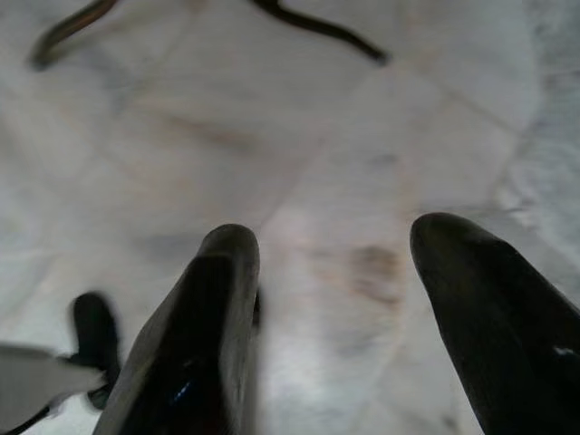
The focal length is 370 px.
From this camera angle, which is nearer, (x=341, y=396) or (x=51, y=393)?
(x=51, y=393)

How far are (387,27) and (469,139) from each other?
0.28 m

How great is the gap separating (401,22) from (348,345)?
647 millimetres

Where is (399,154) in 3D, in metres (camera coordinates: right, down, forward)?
(0.204, -0.112, 0.682)

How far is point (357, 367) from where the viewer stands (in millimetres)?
605

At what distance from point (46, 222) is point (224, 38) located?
0.48 m

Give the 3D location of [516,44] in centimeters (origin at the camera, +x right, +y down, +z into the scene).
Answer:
(47.3, -35.6, 76.0)

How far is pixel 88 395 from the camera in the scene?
1.801 feet

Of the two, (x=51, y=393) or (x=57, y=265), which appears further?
(x=57, y=265)

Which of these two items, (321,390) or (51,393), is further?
(321,390)

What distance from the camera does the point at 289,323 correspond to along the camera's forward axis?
0.61 meters

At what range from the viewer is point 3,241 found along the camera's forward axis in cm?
61.1

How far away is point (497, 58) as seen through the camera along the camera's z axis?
0.76 meters

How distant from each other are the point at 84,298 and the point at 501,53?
93.1cm

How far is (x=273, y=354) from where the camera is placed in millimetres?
603

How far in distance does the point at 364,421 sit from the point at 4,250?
66.4 cm

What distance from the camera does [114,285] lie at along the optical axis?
611 millimetres

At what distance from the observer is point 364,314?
2.013ft

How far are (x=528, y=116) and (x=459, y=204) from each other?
262 millimetres

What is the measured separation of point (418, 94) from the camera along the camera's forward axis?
731mm

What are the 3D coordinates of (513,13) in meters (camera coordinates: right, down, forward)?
(0.471, -0.426, 0.766)
